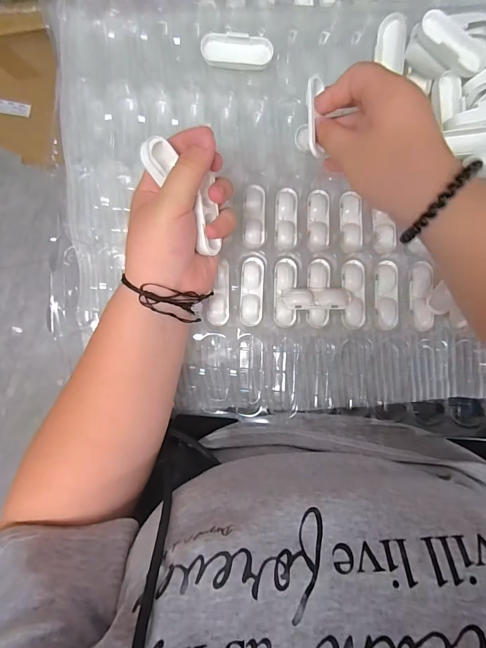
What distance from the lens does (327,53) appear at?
0.35 m

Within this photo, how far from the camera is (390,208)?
0.24m

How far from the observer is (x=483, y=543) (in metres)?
0.18

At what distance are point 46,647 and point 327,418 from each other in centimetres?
24.5

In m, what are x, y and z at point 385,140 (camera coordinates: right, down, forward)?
(0.093, -0.120, 0.233)

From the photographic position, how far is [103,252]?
338 millimetres

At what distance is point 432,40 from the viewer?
0.30 m

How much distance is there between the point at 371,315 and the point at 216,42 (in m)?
0.29

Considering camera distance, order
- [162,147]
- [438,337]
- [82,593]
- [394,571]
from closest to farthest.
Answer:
[394,571] < [82,593] < [162,147] < [438,337]

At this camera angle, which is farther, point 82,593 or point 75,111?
point 75,111

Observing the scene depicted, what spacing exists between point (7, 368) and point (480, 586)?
4.182ft

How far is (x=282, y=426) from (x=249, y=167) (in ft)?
0.82

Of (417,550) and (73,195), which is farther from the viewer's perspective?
(73,195)

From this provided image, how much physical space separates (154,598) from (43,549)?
11.3 cm

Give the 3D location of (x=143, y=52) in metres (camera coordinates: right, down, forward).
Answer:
(-0.095, -0.259, 0.340)

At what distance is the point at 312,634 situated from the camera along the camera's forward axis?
177 millimetres

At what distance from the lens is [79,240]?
33.9 cm

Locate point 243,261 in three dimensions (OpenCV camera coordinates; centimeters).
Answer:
(0.1, -5.9, 33.4)

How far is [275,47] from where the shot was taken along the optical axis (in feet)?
1.15

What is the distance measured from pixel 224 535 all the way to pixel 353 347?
0.646 feet

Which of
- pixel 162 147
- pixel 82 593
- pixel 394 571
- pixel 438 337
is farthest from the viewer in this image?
pixel 438 337

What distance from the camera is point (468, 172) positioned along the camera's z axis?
0.22m

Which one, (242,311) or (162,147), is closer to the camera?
(162,147)
